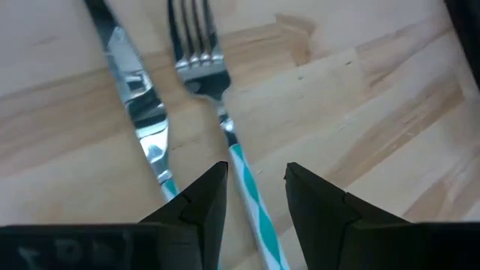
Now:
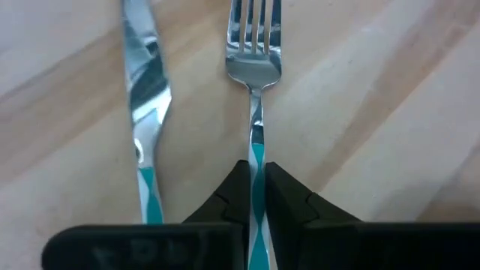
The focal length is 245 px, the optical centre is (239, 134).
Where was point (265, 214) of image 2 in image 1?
on the gripper
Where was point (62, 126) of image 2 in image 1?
[105, 141]
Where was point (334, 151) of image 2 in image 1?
hidden
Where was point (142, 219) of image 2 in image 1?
hidden
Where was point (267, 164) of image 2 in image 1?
on the gripper
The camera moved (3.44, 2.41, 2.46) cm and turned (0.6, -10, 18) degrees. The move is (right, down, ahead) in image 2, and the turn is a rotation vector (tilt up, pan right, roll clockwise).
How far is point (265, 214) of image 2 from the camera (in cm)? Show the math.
In image 1: it moves with the camera, so can't triangulate
Depth by eye: about 9.7 cm
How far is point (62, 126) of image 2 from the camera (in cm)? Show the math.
In image 1: (105, 141)
Lens distortion: small
Corrected for the turn = (105, 141) rotated by (-0.6, 10, -18) degrees = (164, 175)
Shift in x = 164 - 62 = 102 px
Pixels from centre = 164 - 239 = -75 px
Depth = (focal length * move right - pixels from centre * move ahead) / shift = (245 * 3.44 - (-75) * 2.46) / 102 = (842.8 - (-184.5)) / 102 = 1027.3 / 102 = 10.1 cm
